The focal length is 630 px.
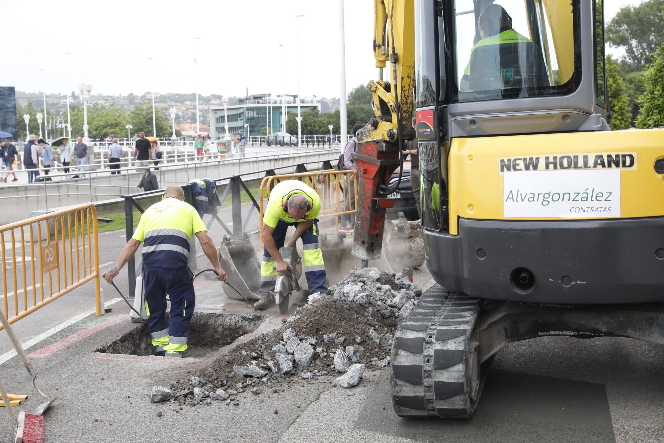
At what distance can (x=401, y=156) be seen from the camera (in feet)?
21.9

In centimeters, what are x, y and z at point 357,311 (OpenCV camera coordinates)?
(24, 85, 591)

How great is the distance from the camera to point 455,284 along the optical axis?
4246 millimetres

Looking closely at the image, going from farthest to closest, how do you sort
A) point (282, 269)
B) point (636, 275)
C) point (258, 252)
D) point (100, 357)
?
point (258, 252) > point (282, 269) > point (100, 357) > point (636, 275)

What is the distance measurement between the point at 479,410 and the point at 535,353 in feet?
4.56

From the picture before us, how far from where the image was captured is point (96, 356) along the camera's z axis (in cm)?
582

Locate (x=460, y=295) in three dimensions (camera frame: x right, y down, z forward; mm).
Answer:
(950, 551, 4648)

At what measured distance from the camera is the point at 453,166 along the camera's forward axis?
13.6 ft

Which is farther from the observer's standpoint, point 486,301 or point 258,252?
point 258,252

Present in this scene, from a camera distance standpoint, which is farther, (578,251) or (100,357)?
(100,357)

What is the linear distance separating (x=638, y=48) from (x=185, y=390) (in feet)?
218

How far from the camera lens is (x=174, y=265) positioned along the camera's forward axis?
6.02 m

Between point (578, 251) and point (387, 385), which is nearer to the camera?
point (578, 251)

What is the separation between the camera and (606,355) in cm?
529

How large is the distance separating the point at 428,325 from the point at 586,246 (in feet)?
3.64

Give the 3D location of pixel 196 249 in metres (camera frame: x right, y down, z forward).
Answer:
(-2.12, 0.44, 9.83)

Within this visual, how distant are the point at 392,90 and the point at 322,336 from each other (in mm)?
2709

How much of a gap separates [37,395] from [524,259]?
3797mm

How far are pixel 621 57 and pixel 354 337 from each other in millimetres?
65114

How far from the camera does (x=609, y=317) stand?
418cm

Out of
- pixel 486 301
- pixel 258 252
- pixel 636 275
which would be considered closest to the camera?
pixel 636 275

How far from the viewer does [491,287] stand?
13.3 ft

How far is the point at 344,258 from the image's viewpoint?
28.4 ft
